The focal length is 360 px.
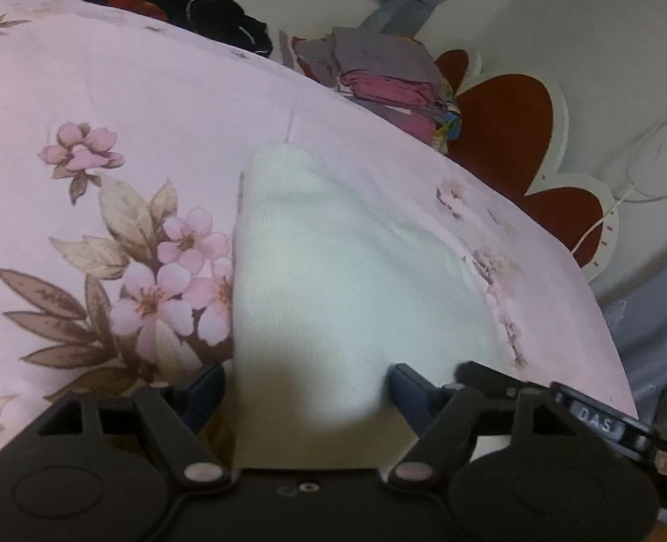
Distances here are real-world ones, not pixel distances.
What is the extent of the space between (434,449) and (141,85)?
0.28 metres

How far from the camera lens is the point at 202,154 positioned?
0.696 feet

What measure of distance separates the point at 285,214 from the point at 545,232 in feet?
2.56

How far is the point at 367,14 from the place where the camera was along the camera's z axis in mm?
1480

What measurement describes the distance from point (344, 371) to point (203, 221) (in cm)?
10.8

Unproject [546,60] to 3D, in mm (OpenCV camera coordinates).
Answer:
(967, -946, 1173)

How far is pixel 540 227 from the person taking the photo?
0.73 metres

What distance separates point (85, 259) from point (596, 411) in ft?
0.84

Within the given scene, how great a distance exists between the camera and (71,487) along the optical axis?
1.66 inches

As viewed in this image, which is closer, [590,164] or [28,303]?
[28,303]

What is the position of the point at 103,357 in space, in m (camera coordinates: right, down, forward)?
(-0.090, 0.034, 0.116)

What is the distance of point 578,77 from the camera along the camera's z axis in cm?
103.4

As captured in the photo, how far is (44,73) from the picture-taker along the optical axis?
160mm

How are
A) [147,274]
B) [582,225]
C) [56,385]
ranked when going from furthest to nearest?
[582,225]
[147,274]
[56,385]

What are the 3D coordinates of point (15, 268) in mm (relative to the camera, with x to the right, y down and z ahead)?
(-132, -3, 104)

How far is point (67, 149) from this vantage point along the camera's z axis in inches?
5.86

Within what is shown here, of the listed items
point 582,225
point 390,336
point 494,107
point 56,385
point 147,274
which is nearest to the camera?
point 56,385

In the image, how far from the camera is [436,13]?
1467mm

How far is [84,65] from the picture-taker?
0.615 feet

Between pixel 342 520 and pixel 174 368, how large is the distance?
0.11m

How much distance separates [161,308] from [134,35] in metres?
0.29

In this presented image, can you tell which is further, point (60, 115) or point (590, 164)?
point (590, 164)

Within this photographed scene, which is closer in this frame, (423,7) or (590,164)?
(590,164)
